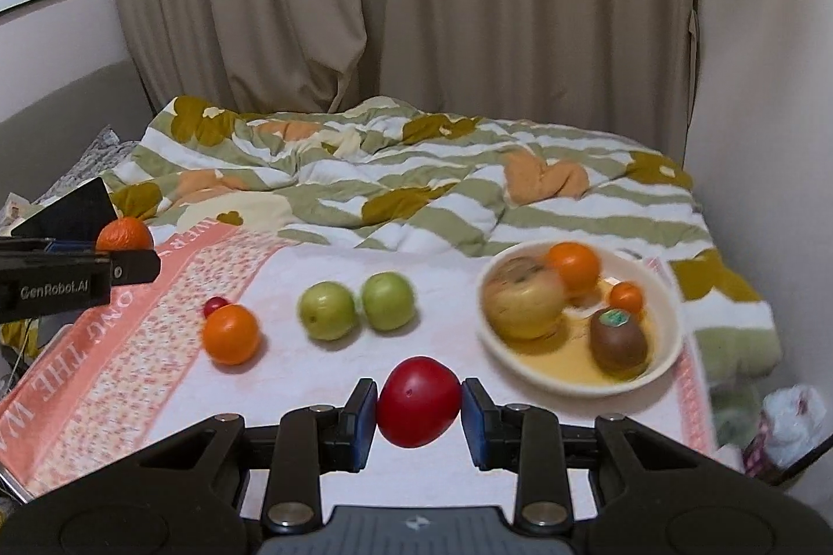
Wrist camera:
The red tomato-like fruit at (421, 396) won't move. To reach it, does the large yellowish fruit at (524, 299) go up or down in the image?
down
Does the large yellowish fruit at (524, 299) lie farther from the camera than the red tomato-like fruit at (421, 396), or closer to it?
farther
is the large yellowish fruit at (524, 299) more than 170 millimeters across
no
